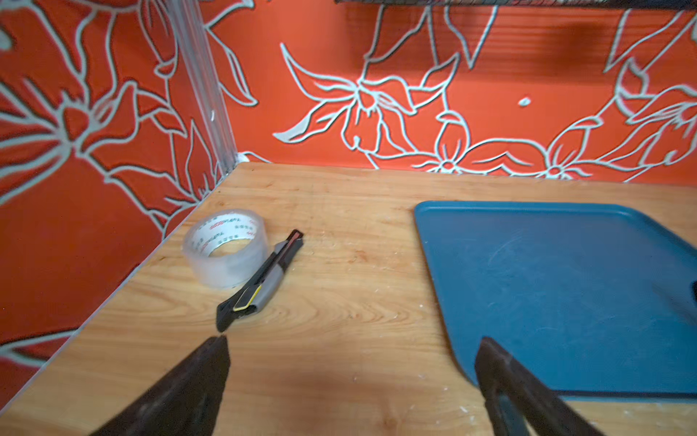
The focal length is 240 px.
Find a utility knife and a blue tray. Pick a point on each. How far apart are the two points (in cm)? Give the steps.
Utility knife: at (264, 278), depth ≈ 28.2 cm
Blue tray: at (558, 295), depth ≈ 28.4 cm
Difference across the image ≈ 34.2 cm
Depth difference = 28.4 − 28.2 = 0.2 cm
Total distance = √(difference across the image² + depth difference²) = √(34.2² + 0.2²) = 34.2 cm
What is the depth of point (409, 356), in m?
0.23
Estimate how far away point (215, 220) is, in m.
0.32
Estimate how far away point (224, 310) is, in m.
0.25
